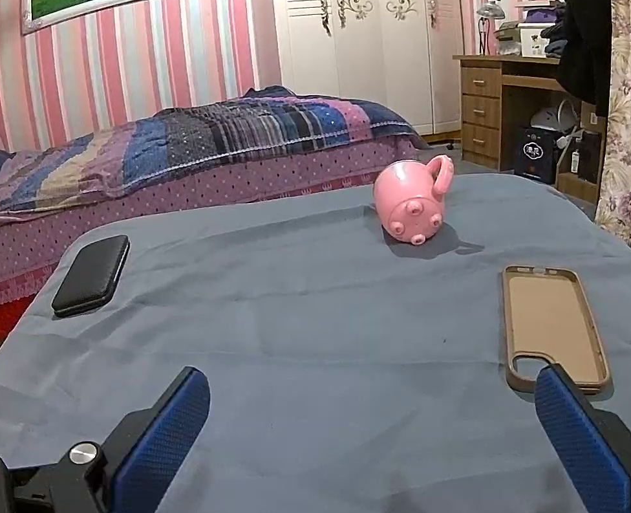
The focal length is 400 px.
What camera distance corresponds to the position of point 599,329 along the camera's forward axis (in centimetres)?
25.2

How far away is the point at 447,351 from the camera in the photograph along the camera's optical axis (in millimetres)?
268

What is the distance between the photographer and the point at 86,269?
0.440 metres

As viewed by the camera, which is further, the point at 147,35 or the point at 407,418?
the point at 147,35

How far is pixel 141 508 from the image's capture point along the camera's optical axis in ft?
0.225

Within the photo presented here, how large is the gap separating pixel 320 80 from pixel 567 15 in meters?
1.668

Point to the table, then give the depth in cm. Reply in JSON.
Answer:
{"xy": [306, 352], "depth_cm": 29.1}

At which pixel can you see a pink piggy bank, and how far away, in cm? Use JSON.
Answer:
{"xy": [412, 200], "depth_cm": 39.7}

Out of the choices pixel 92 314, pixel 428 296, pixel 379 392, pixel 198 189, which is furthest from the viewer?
pixel 198 189

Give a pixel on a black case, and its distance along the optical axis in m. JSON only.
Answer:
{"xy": [90, 275], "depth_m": 0.426}

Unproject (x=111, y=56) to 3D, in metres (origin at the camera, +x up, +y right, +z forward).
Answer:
(1.493, -1.604, 2.486)

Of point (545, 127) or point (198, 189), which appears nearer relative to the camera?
point (198, 189)

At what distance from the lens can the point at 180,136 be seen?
1248mm

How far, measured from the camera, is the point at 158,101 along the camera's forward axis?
9.099 ft

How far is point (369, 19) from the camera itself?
2.518 m

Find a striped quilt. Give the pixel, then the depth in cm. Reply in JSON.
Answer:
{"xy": [215, 139], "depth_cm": 123.1}

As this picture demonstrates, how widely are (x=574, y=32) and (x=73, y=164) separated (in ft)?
7.191

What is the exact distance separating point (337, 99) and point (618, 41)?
1.054 metres

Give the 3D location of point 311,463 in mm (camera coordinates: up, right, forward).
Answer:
(-116, -5, 205)

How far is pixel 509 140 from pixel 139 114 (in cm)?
265.7

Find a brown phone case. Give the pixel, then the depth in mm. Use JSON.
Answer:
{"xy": [555, 327], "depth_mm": 265}

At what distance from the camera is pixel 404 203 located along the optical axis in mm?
400
